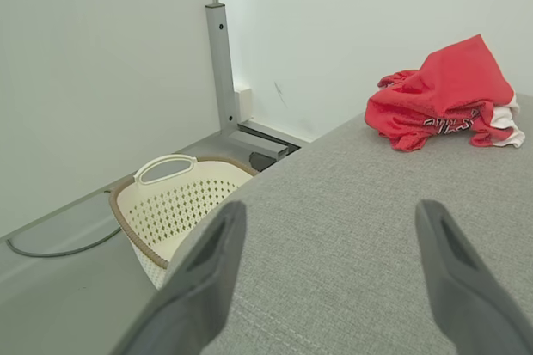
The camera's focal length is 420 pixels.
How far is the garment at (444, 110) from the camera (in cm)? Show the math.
Real span ≈ 13.9 cm
Opposite edges: (381, 136), (510, 85)
Span in the image = √((510 − 381)² + (136 − 85)²) = 139 px
Depth = focal length × real span ÷ span in the image = 420 × 13.9 ÷ 139 = 42.0 cm
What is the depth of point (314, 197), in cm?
35.7
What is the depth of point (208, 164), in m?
0.807
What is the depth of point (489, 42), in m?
0.711
